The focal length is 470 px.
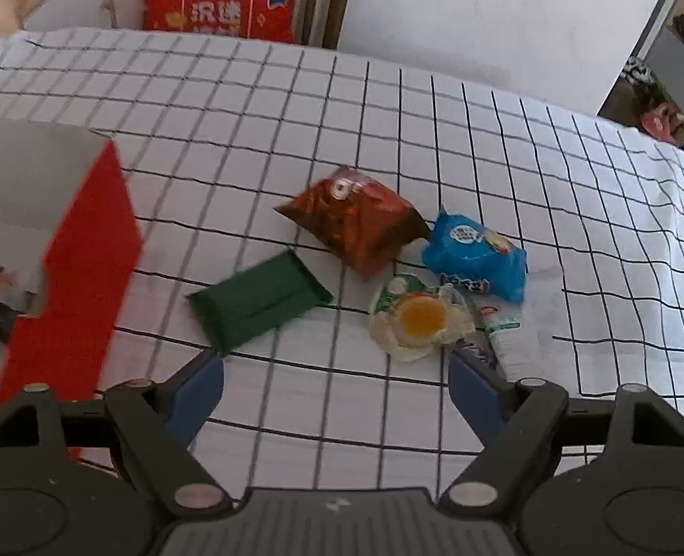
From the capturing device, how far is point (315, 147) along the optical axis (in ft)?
1.356

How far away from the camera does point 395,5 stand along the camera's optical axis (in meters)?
1.009

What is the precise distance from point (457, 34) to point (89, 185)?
1.103m

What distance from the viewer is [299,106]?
0.442 metres

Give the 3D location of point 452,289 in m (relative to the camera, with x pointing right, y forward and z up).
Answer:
(0.075, 0.312, -0.008)

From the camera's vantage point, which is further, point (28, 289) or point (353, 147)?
point (353, 147)

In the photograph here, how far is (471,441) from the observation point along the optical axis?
289 millimetres

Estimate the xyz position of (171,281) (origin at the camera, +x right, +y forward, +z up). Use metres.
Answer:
(-0.121, 0.319, -0.003)

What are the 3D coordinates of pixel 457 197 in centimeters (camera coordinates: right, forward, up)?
(10.3, 40.7, 7.1)

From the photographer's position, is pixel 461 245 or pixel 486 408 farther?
pixel 461 245

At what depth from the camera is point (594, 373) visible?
0.328m

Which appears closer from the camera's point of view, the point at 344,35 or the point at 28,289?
the point at 28,289

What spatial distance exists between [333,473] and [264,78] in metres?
0.388

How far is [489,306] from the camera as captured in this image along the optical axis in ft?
1.081

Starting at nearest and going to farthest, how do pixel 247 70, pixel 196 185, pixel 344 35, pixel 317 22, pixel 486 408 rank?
pixel 486 408
pixel 196 185
pixel 247 70
pixel 317 22
pixel 344 35

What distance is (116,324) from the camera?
29.4 centimetres

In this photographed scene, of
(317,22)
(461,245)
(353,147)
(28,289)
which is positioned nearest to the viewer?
(28,289)

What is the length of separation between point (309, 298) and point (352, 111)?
22.5 cm

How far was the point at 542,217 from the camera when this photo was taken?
0.412 metres

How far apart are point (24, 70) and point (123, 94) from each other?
16.4 centimetres

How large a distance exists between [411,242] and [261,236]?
11.7 centimetres

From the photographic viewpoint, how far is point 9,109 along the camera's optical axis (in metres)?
0.387

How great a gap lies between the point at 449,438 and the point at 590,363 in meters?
0.139
